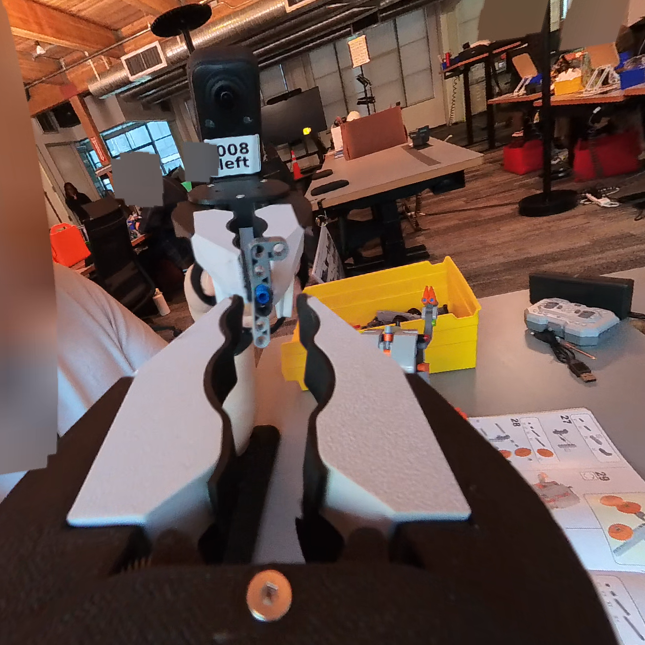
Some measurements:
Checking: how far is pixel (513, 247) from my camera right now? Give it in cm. approx. 270.3 cm
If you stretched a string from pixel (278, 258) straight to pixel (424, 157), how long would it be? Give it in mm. approx. 1998 mm
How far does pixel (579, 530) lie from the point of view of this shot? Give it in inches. approx. 13.4 in
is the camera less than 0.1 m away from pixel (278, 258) no
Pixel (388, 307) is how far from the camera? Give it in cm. approx. 75.0 cm
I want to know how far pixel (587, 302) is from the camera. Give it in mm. approx. 618 mm
